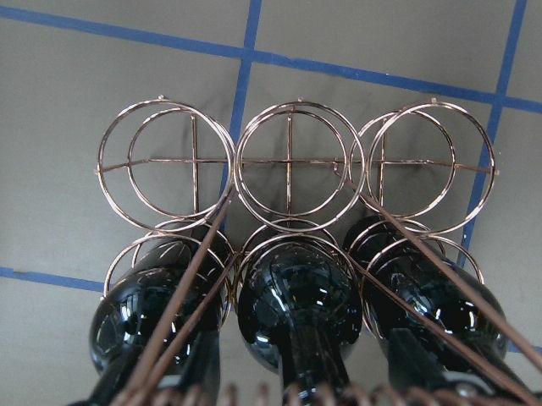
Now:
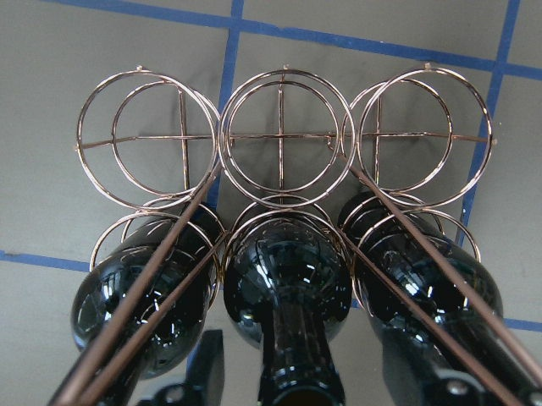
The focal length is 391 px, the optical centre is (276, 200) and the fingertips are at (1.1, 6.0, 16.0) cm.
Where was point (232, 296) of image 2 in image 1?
[246, 318]
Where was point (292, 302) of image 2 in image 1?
[307, 325]
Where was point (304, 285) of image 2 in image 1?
[318, 308]
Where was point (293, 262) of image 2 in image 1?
[306, 286]
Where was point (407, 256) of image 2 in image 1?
[414, 279]
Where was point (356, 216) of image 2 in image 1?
[362, 240]
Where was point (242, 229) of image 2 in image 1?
[254, 252]
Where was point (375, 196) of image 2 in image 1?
[382, 221]
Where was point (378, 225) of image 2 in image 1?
[386, 249]
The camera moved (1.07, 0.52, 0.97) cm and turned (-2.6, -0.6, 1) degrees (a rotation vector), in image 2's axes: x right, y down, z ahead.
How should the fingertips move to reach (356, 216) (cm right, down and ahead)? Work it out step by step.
Same point in image 1: (362, 240)
Lens distortion: small, but the point shifts too little to triangulate reliably
Depth by eye: about 30.8 cm
Right of the camera = (x - centre x) * depth / focal length = (356 - 276) * 30.8 / 391 = 6.3 cm
Down from the camera = (y - centre y) * depth / focal length = (216 - 200) * 30.8 / 391 = 1.3 cm
Offset = (right, down, depth) - fingertips = (6.3, 1.3, 30.8) - (1.1, 6.0, 16.0) = (5.2, -4.7, 14.8) cm
Between the fingers? no
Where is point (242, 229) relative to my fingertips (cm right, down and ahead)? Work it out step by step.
Same point in image 1: (254, 252)
Lens distortion: small
Without the rotation = (254, 252) rotated by (2.6, 0.6, -1) degrees = (259, 234)
Disparity in x = 259 - 242 = 17 px
Pixels from centre = 259 - 276 = -17 px
Depth = (focal length * move right - pixels from centre * move ahead) / disparity = (391 * 1.07 - (-17) * 0.97) / 17 = (418.37 - (-16.49)) / 17 = 434.86 / 17 = 25.6 cm
Right of the camera = (x - centre x) * depth / focal length = (242 - 276) * 25.6 / 391 = -2.2 cm
Down from the camera = (y - centre y) * depth / focal length = (229 - 200) * 25.6 / 391 = 1.9 cm
Offset = (right, down, depth) - fingertips = (-2.2, 1.9, 25.6) - (1.1, 6.0, 16.0) = (-3.3, -4.1, 9.6) cm
Between the fingers? no
